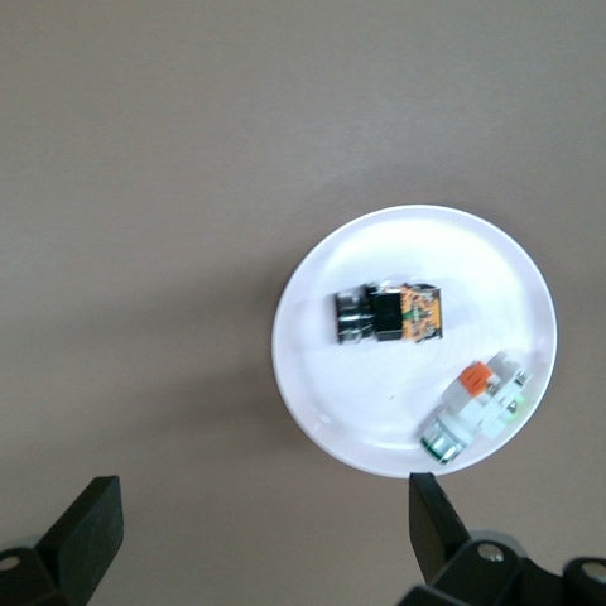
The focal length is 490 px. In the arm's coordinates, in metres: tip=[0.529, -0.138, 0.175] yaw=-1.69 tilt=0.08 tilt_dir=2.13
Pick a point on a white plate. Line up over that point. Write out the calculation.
White plate: at (362, 398)
Spot straight below the gripper: (294, 350)
Gap right in the image ≈ 0.048 m
Gap up in the image ≈ -0.037 m
Image right, in the arm's axes = (cos(yaw), sin(yaw)) = (cos(-1.69), sin(-1.69)) = (-0.119, -0.993)
Image up, in the arm's axes = (-sin(yaw), cos(yaw)) = (0.993, -0.119)
Move = gap right · image right + gap up · image up = 0.048 · (-0.119, -0.993) + (-0.037) · (0.993, -0.119) = (-0.042, -0.043) m
Goal = tip + move = (0.529, -0.138) + (-0.042, -0.043) = (0.487, -0.181) m
Length of the move = √((-0.042)² + (-0.043)²) = 0.060 m
Lined up before moving (within 0.02 m)? 0.060 ≥ 0.02, so no
